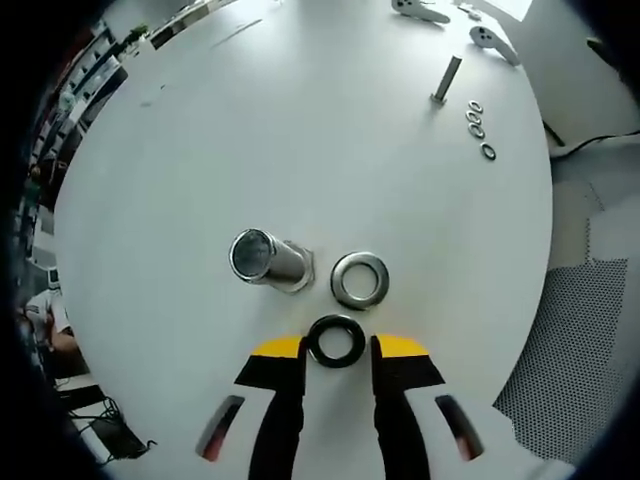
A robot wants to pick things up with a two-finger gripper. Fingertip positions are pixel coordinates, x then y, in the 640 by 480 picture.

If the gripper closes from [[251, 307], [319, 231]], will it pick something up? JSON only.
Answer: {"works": true}

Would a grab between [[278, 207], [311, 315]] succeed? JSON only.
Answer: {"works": true}

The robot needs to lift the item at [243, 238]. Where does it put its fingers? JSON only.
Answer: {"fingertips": [[270, 308], [296, 226]]}

